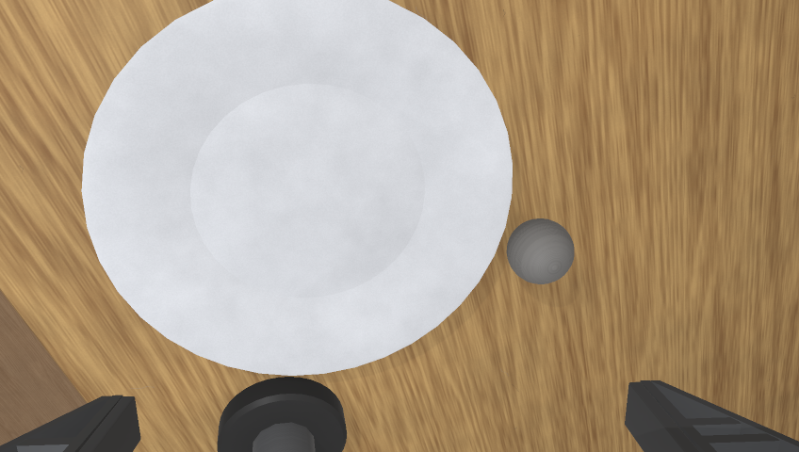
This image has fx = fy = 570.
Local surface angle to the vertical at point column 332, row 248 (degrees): 90°
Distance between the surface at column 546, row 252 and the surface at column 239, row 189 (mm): 187 millimeters
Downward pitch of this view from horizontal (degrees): 61°
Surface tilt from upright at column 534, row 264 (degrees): 55°
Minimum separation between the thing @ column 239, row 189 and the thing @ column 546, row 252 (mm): 8 millimeters
